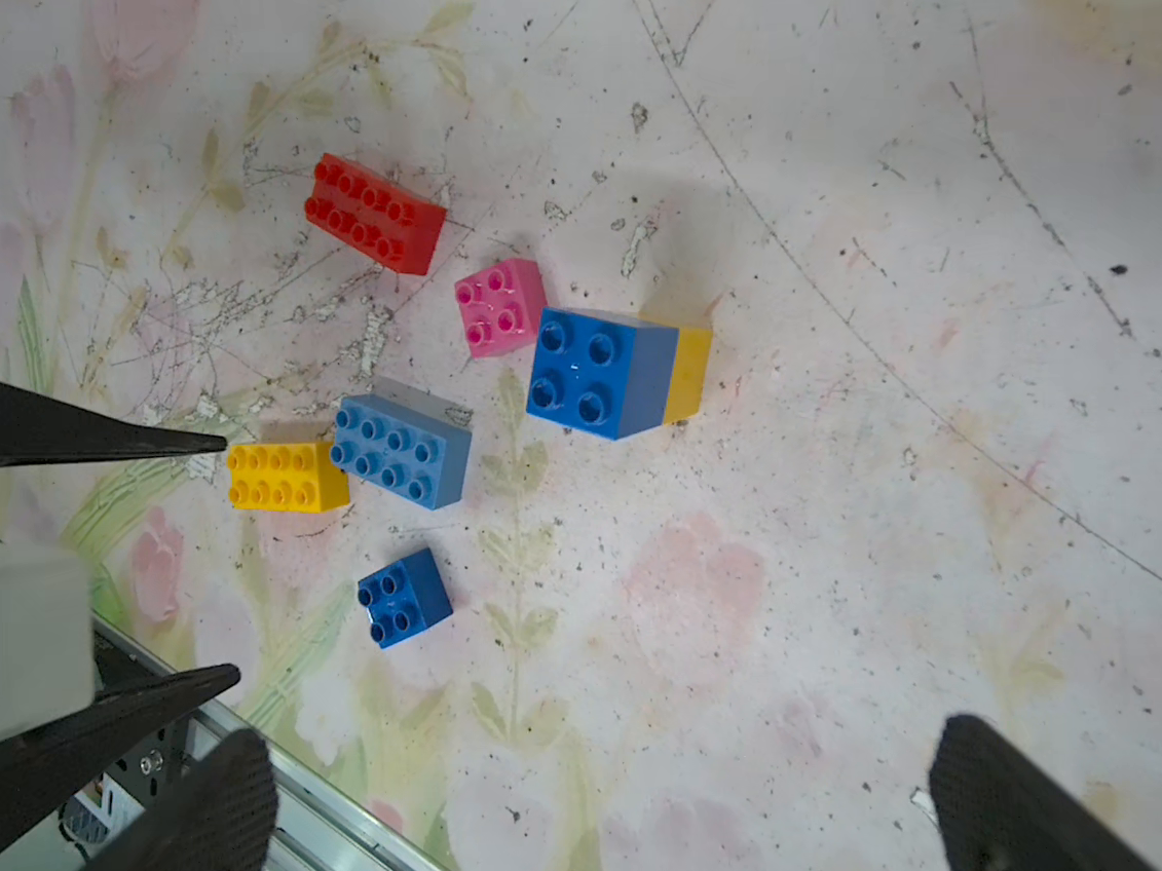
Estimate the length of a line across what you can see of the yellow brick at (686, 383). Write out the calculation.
Physical size ≈ 3.3 cm
Opposite edges: (680, 420), (697, 327)
Size in pixels = √((697 - 680)² + (420 - 327)²) = 95 px
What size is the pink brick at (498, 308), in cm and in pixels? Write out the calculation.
Physical size ≈ 3.7 cm
Opposite edges: (461, 318), (544, 297)
Size in pixels = √((544 - 461)² + (318 - 297)²) = 86 px
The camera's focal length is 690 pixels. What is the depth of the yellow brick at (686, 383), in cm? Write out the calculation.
Depth = focal length · physical size / size in pixels = 690 · 3.3 / 95 = 24.0 cm
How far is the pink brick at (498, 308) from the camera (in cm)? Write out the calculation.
Depth = focal length · physical size / size in pixels = 690 · 3.7 / 86 = 29.7 cm
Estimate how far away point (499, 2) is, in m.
0.301
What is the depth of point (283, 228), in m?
0.365
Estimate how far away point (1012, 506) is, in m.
0.224
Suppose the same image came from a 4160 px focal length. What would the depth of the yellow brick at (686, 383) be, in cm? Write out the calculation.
Depth = focal length · physical size / size in pixels = 4160 · 3.3 / 95 = 144.5 cm
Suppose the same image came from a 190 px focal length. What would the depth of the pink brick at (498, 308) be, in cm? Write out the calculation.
Depth = focal length · physical size / size in pixels = 190 · 3.7 / 86 = 8.2 cm
